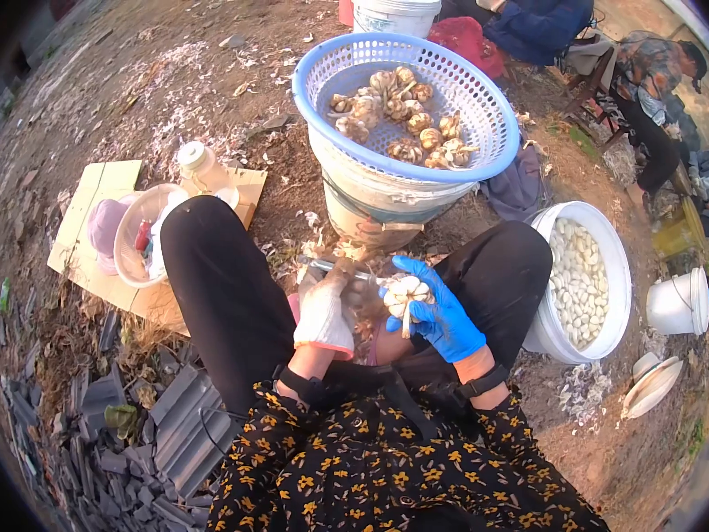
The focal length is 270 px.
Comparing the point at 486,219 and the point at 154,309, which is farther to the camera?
the point at 486,219

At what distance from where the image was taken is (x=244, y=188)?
0.732 metres

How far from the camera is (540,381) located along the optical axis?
26.05 inches

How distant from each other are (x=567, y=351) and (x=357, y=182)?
441 mm

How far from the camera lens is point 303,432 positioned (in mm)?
304

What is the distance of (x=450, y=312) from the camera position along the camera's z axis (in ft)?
1.043

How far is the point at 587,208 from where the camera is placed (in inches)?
16.47

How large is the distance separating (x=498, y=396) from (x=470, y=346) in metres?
0.093

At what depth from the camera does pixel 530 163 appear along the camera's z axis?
777 millimetres

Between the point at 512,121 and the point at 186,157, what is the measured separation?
0.638 meters

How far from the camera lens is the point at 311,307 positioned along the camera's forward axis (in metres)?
0.338

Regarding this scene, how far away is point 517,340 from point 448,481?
0.226 m

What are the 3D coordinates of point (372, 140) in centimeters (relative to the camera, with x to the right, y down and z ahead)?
(2.8, -21.2, 42.5)

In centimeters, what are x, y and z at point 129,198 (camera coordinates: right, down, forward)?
(-68.5, -20.4, 59.0)

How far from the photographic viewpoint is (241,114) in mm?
787

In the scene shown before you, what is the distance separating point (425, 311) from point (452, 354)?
0.262ft

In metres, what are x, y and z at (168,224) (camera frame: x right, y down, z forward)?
(-0.227, -0.050, 0.270)

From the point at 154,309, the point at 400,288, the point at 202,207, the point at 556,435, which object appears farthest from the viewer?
the point at 556,435

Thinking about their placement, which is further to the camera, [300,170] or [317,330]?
[300,170]

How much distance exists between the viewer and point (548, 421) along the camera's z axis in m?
0.649

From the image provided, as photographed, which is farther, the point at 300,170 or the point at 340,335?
the point at 300,170

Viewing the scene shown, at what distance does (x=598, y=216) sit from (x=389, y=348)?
1.845 ft

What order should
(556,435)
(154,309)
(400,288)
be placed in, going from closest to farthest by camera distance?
(400,288), (154,309), (556,435)
